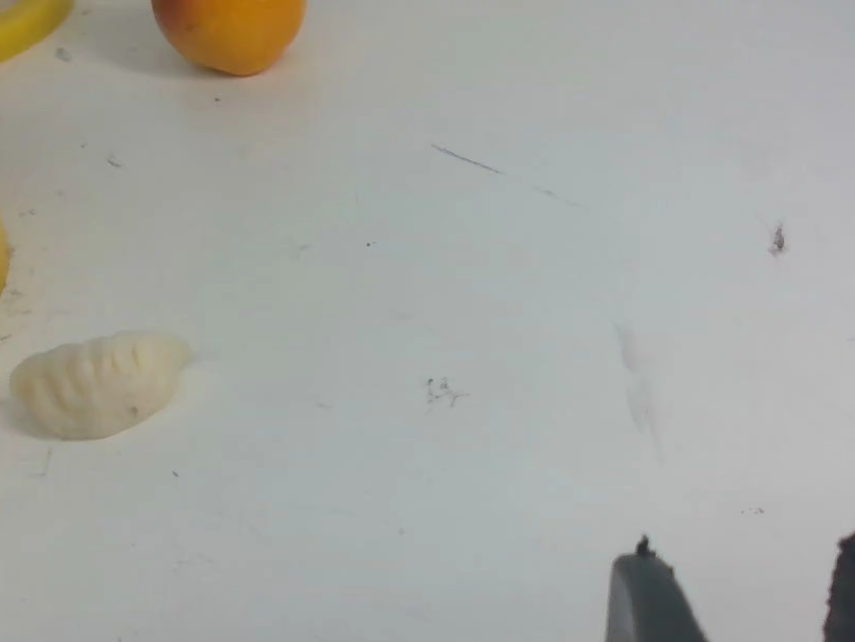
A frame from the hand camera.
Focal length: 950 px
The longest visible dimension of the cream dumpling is 5.5 centimeters.
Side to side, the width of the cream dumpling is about 3.2 centimeters.
